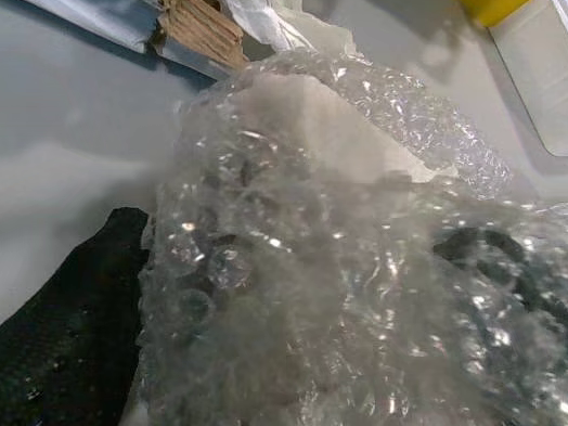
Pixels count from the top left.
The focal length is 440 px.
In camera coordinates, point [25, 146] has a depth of 9.9 cm.
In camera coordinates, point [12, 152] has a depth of 9.7 cm.
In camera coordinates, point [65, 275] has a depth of 6.9 cm.
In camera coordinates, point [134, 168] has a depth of 11.0 cm.
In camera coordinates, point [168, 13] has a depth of 10.4 cm.
